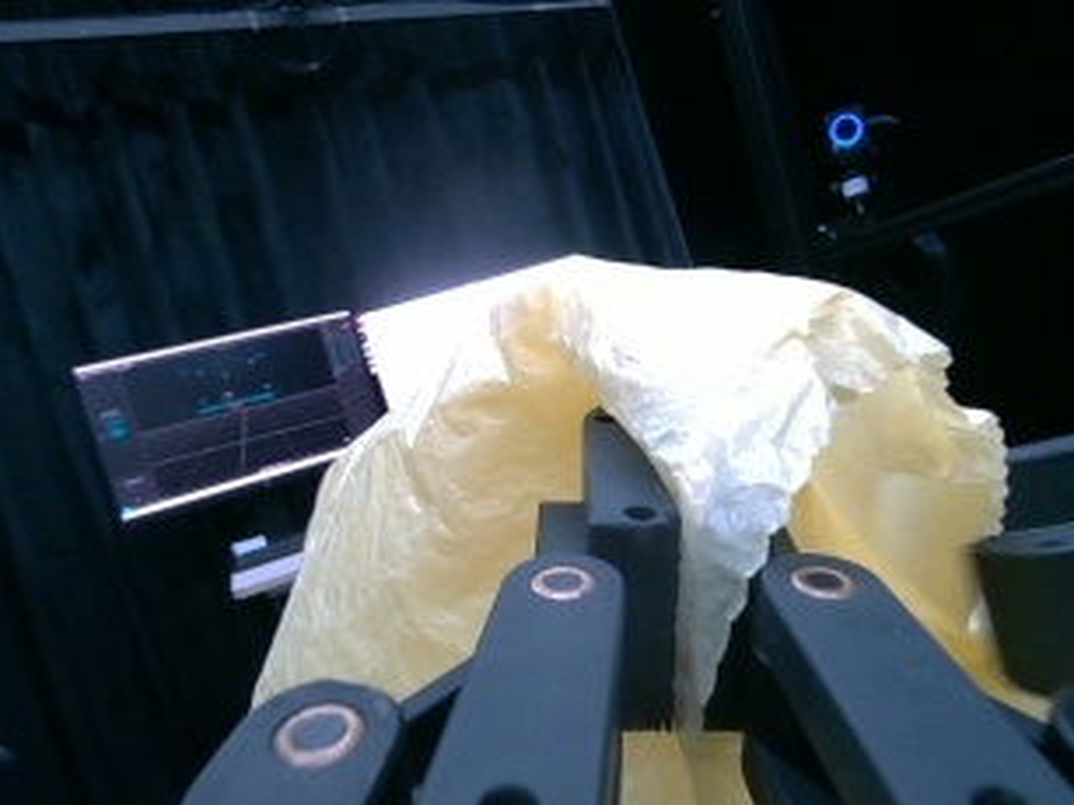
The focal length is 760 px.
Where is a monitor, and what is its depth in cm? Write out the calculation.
Pixel: (229, 411)
Edges: (216, 339), (253, 485)
Size in the image = √((253 - 216)² + (485 - 339)²) = 151 px
True size ≈ 34.0 cm
Depth = focal length × true size / size in the image = 760 × 34.0 / 151 = 171.1 cm
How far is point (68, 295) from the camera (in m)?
1.808
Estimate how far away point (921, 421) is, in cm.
11.6
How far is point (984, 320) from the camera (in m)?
1.289
